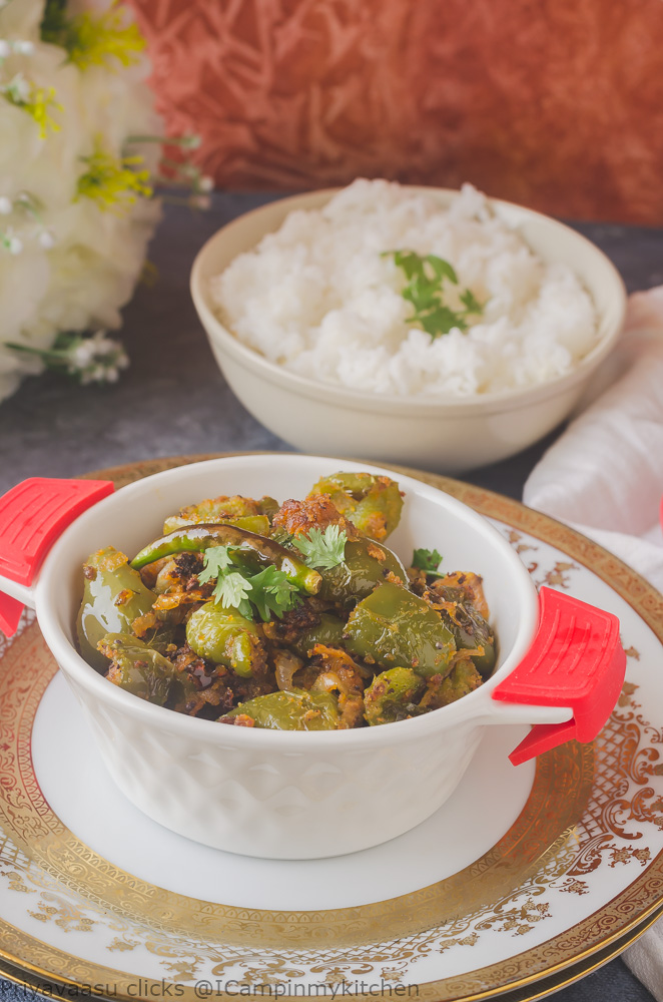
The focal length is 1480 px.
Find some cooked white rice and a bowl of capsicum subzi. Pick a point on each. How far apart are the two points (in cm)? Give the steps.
Cooked white rice: at (368, 312), depth ≈ 56.5 cm
Bowl of capsicum subzi: at (287, 646), depth ≈ 40.5 cm
Gap across the image ≈ 11.5 cm
Depth gap = 56.5 - 40.5 = 16.0 cm
Distance = sqrt(gap across the image^2 + depth gap^2) = sqrt(11.5^2 + 16.0^2) = 19.7 cm
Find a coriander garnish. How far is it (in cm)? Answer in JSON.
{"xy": [432, 293], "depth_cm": 56.7}
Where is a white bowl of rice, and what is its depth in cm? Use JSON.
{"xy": [369, 342], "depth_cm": 54.8}
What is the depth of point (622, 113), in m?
0.720
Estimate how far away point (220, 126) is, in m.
0.755
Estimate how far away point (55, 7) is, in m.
0.569
